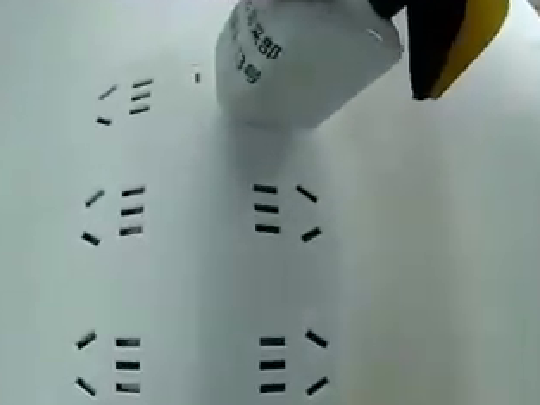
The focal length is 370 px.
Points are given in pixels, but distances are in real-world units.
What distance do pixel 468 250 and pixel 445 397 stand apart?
6.8 cm

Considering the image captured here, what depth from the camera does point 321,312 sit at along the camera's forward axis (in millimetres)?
105

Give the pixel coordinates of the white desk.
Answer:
(521, 312)

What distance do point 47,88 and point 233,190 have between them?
117 millimetres

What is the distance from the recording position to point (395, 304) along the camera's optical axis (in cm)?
13.8

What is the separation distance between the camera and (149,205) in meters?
0.104

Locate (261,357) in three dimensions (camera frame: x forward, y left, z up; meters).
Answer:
(0.093, 0.002, -0.042)

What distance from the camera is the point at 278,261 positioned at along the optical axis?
0.346 ft

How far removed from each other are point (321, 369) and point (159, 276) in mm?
54

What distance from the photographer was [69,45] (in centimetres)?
16.4

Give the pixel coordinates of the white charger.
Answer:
[288, 45]

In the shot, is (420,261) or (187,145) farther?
(420,261)

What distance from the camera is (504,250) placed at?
0.163 meters

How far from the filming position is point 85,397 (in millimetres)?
83

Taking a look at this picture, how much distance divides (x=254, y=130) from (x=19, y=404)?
0.132 metres

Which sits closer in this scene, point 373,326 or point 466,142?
point 373,326

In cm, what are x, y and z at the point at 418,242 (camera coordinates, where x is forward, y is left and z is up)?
(15.3, -6.6, -1.4)

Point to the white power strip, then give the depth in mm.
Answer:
(194, 312), 92 mm

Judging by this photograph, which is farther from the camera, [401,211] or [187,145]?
[401,211]

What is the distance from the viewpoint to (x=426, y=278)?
14.7 cm
